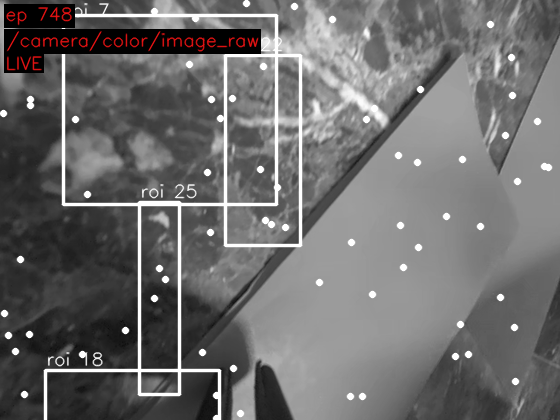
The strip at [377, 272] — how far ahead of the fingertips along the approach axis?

0.042 m

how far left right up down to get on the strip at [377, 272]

0.059 m right, 0.006 m up

